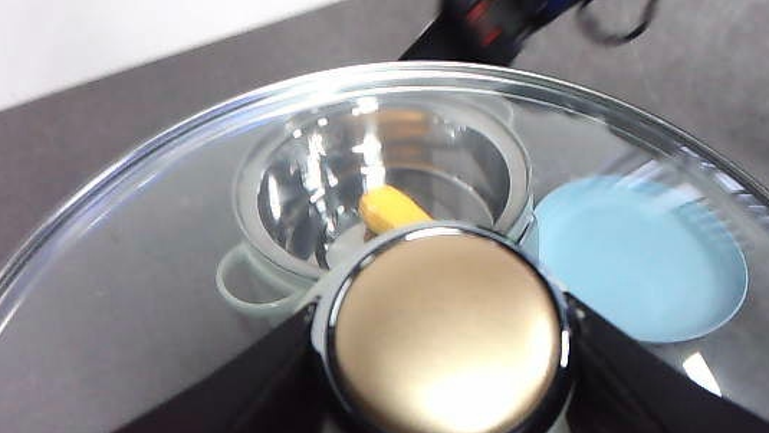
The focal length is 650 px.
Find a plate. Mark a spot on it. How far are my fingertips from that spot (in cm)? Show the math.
Where the fingertips would meet: pixel (443, 315), depth ≈ 13.3 cm
Plate: pixel (641, 255), depth ≈ 61.3 cm
Forward = object depth − fingertip depth = 61.3 − 13.3 = 48.0 cm
Right of the fingertips ≈ 18.6 cm
Down from the fingertips ≈ 4.0 cm
Straight-line distance = √(forward² + right² + down²) = √(48.0² + 18.6² + 4.0²) = 51.6 cm
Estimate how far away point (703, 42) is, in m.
0.866
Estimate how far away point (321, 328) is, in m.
0.103
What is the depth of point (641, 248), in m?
0.615
